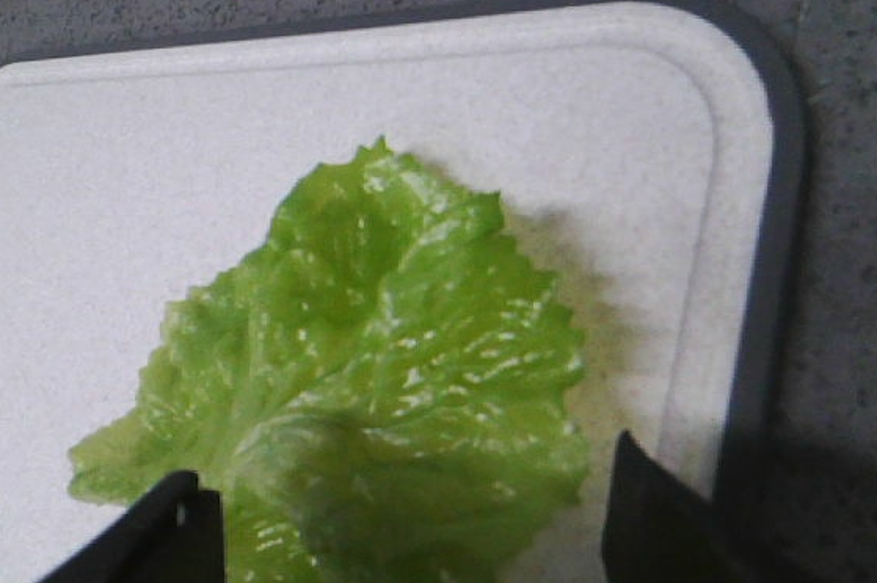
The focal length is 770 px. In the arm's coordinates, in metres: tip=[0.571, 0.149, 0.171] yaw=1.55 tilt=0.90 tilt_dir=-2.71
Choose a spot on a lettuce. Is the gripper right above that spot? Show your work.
Lettuce: at (367, 406)
Spot straight below the gripper: (476, 538)
Gap right in the picture ≈ -0.016 m
Gap up in the picture ≈ 0.024 m
Picture right, in the arm's axes = (cos(yaw), sin(yaw)) = (cos(1.55), sin(1.55)) = (0.021, 1.000)
Picture up, in the arm's axes = (-sin(yaw), cos(yaw)) = (-1.000, 0.021)
Move = gap right * picture right + gap up * picture up = -0.016 * (0.021, 1.000) + 0.024 * (-1.000, 0.021) = (-0.024, -0.015) m
New position = tip + move = (0.571, 0.149) + (-0.024, -0.015) = (0.547, 0.134) m
Distance to move = sqrt((-0.024)^2 + (-0.015)^2) = 0.028 m
Lined up (within 0.02 m)? 0.028 >= 0.02, so no
